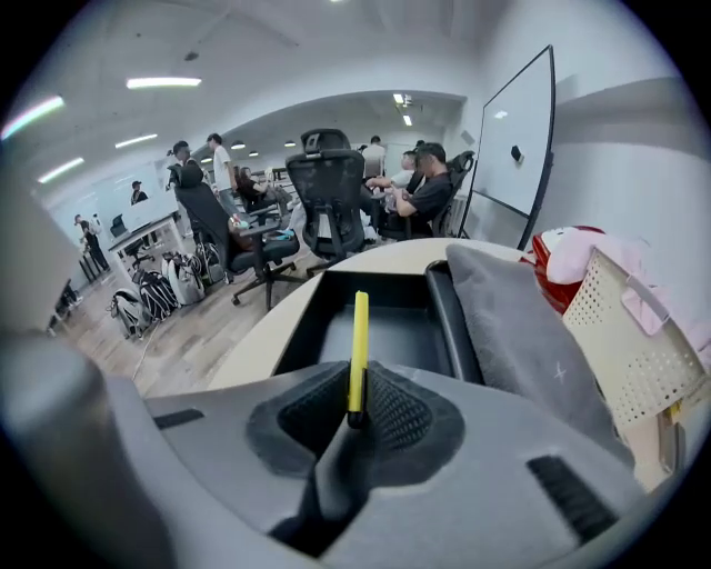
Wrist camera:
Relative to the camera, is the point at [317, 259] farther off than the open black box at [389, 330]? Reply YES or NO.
YES
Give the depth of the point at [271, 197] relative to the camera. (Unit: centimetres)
270.6 cm
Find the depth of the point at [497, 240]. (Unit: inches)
50.7 in
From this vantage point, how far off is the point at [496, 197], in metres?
0.891 m
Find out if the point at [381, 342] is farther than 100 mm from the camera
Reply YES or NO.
YES
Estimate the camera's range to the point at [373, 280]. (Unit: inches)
7.8 in
